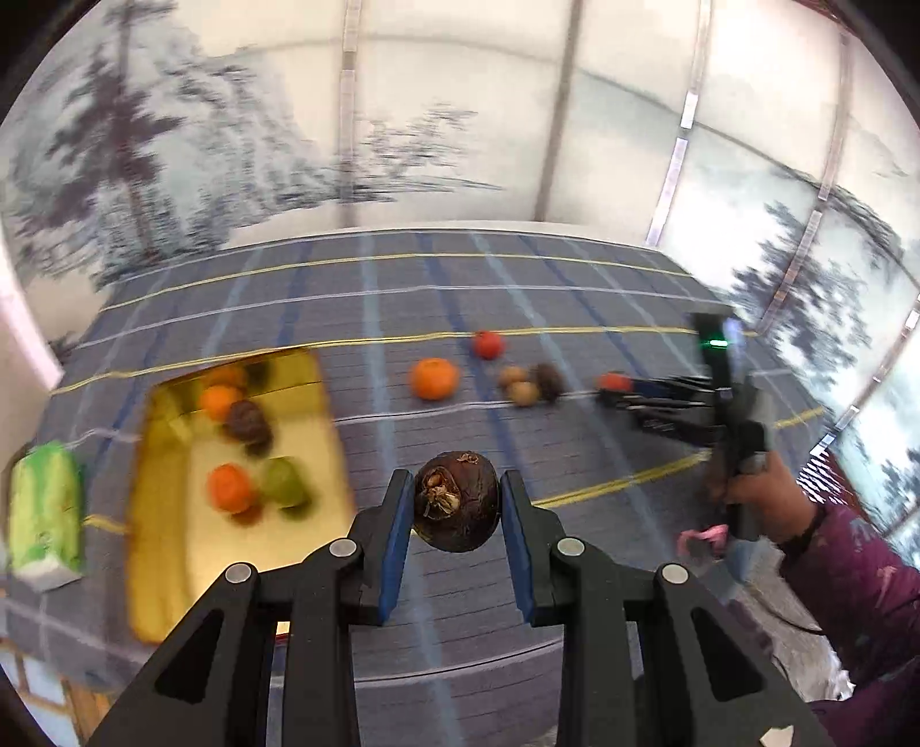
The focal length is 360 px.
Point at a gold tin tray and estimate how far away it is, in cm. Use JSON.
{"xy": [183, 543], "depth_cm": 20.0}
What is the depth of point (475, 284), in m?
0.497
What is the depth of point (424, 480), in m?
0.117
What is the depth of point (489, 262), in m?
0.556
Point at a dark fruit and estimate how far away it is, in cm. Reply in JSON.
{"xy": [458, 507], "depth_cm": 11.3}
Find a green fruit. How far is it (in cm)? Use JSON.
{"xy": [282, 486], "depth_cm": 22.6}
